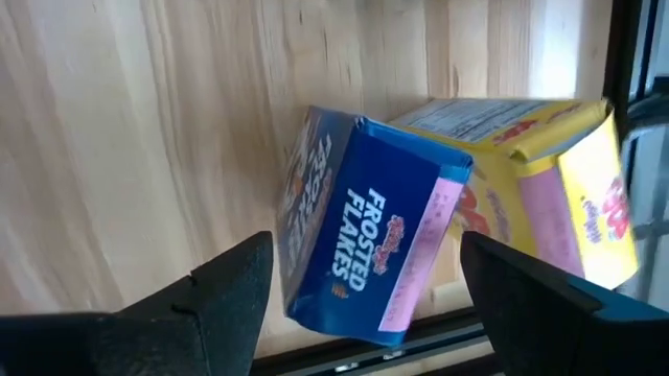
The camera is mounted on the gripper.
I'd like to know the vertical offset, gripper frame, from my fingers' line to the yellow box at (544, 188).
Up: 1.7 cm.

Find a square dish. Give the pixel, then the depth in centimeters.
Square dish not visible.

